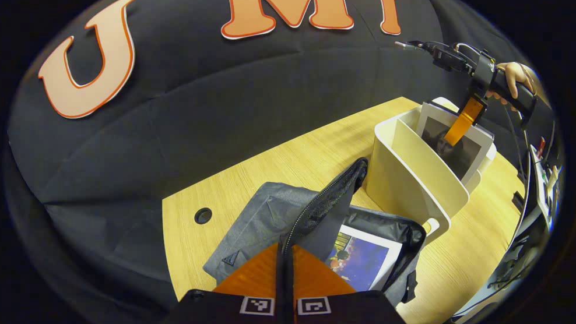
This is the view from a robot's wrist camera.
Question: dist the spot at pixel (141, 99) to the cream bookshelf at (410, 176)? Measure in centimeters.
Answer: It's about 54.0 centimeters.

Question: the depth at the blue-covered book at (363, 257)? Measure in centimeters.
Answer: I'd estimate 28.8 centimeters.

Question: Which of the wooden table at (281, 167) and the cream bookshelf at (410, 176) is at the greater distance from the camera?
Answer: The wooden table is the more distant one.

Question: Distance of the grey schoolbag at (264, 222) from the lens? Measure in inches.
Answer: The camera is 14.8 inches from the grey schoolbag at (264, 222).

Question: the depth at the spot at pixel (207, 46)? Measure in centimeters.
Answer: Maybe 28.5 centimeters.

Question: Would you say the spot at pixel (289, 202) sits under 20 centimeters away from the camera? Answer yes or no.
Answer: No.

